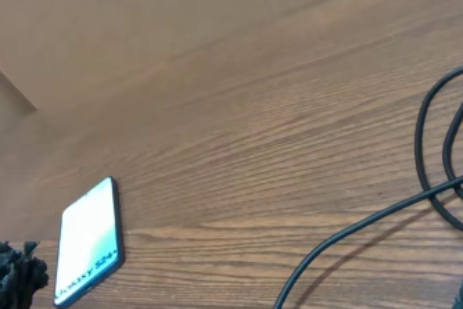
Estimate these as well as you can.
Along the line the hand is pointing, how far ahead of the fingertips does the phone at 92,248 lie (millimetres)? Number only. 268
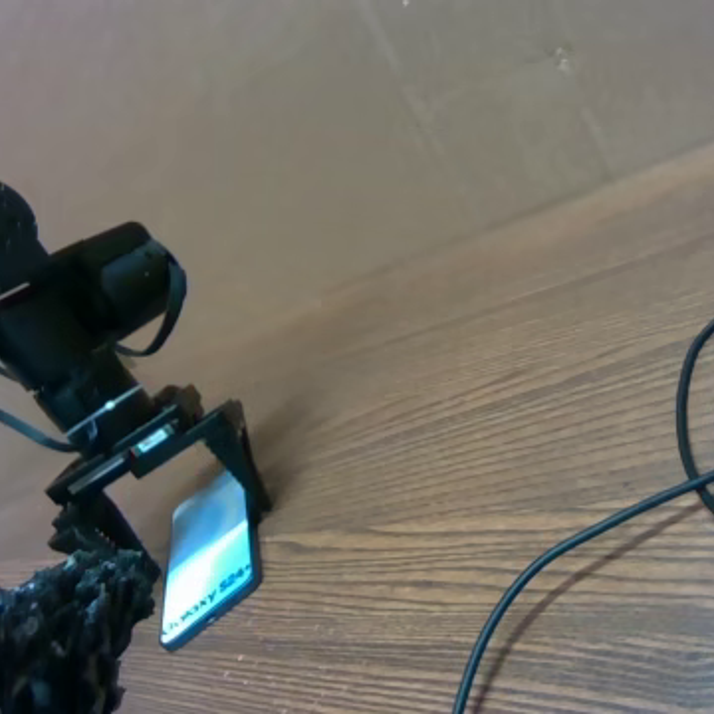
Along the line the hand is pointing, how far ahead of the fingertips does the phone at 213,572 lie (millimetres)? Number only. 257
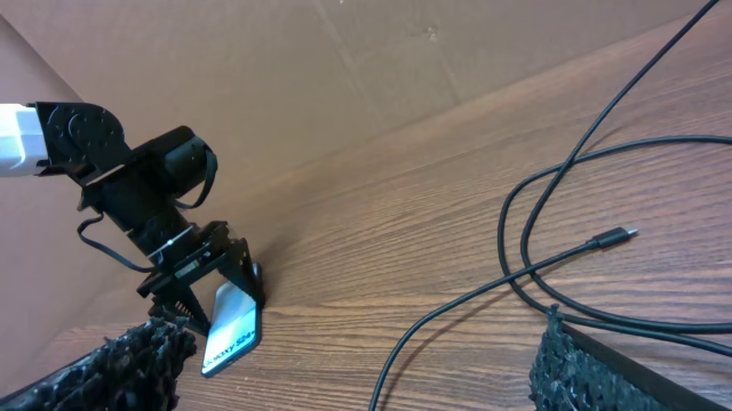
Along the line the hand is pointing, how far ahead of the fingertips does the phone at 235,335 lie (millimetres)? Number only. 244
